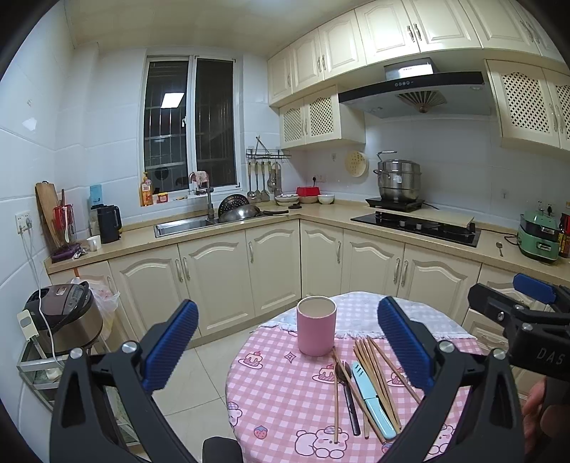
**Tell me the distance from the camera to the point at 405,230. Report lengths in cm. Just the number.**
100.2

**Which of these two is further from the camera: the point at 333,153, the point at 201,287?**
point at 333,153

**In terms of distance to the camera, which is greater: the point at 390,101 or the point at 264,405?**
point at 390,101

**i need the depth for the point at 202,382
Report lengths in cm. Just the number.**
99.7

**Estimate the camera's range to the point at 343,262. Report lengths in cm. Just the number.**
131.6

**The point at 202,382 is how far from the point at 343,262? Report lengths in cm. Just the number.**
112.8

